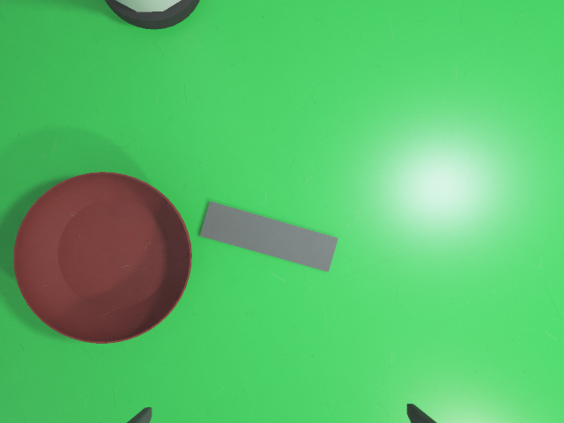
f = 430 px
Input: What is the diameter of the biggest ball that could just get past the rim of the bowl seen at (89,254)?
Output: 13.3 centimeters
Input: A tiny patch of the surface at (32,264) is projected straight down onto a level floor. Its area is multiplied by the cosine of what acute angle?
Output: 57 degrees
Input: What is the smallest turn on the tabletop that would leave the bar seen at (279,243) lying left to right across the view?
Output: 16 degrees
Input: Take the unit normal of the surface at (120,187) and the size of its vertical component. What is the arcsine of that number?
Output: 45 degrees
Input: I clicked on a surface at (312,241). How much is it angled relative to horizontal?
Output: 0 degrees
